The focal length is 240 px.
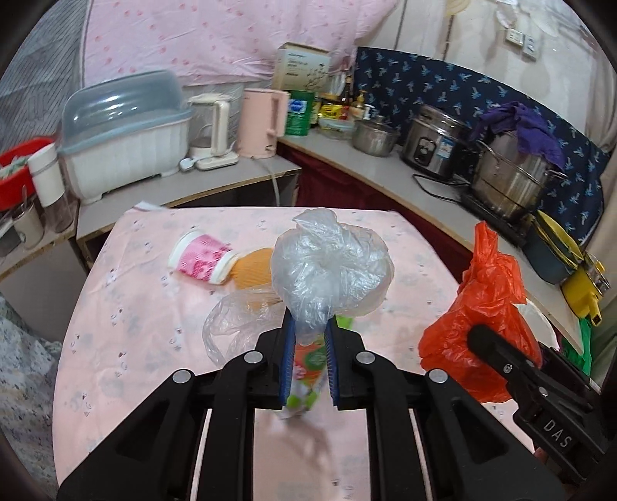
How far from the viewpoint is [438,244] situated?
1.888ft

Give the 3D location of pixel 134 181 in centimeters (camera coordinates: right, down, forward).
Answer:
(-48.4, -19.1, 50.7)

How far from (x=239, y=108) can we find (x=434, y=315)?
0.969 m

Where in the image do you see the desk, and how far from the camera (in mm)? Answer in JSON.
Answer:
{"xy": [116, 308], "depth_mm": 248}

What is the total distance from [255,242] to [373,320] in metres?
0.229

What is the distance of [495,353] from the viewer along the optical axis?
9.4 cm

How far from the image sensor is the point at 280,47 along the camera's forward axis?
1.995 feet

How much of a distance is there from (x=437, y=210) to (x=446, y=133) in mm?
362

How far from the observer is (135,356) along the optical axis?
210mm

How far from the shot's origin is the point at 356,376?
70 mm

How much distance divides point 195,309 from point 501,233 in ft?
2.702

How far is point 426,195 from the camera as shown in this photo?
2.080 ft

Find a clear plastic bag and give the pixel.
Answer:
(332, 266)

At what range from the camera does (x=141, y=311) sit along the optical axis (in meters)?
0.257

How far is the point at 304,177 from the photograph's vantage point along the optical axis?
2.910 ft

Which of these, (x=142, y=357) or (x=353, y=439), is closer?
(x=353, y=439)

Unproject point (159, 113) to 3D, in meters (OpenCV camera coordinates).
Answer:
(-0.396, -0.361, 0.456)

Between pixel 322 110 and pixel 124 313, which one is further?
pixel 322 110

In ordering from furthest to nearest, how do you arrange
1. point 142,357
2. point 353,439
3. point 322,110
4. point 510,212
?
point 322,110 → point 510,212 → point 142,357 → point 353,439
